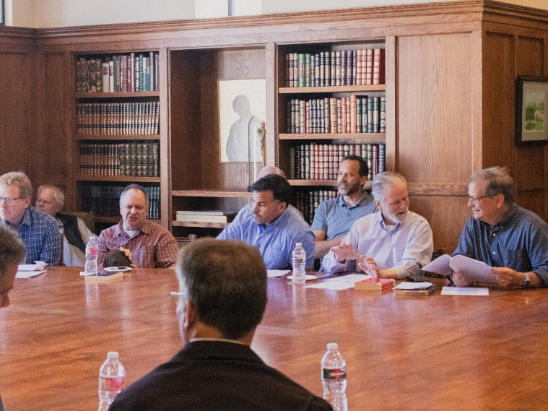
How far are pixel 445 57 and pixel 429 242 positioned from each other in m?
1.96

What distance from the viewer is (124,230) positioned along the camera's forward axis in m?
5.59

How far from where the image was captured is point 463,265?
4302mm

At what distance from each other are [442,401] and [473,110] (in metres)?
4.19

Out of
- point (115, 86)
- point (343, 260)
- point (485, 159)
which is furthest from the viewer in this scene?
point (115, 86)

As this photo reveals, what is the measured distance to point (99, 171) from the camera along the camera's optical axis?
789 cm

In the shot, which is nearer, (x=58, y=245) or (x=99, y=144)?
(x=58, y=245)

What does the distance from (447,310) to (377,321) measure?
412 millimetres

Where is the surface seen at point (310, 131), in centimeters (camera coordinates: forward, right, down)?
(710, 31, -62)

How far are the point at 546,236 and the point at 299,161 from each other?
2950 millimetres

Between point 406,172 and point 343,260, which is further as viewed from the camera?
point 406,172

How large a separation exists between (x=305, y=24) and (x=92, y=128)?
2.30m

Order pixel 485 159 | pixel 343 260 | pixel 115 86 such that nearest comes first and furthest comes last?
pixel 343 260 < pixel 485 159 < pixel 115 86

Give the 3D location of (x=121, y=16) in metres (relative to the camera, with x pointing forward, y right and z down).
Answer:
(7.72, -1.39, -1.72)

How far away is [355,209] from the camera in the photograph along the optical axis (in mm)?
6649

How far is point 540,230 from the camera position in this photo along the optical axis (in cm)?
463

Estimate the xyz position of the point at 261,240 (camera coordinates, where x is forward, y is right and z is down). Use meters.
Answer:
(5.61, -0.09, 0.23)

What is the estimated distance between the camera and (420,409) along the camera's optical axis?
97.5 inches

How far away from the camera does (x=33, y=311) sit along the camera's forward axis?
3978 mm

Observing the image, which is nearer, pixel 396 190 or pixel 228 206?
pixel 396 190

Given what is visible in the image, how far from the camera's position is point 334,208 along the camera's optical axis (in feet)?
22.3

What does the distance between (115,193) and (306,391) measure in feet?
20.9

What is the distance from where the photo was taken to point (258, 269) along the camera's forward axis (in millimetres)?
1818
